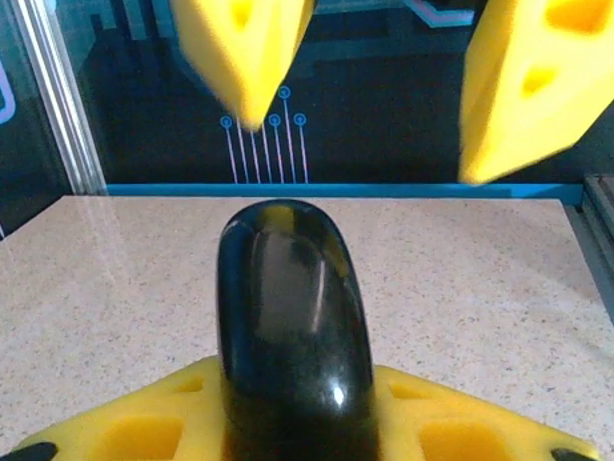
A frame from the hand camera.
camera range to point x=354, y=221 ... 24.7 in
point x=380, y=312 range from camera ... 18.7 in
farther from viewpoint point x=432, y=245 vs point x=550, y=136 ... point x=432, y=245
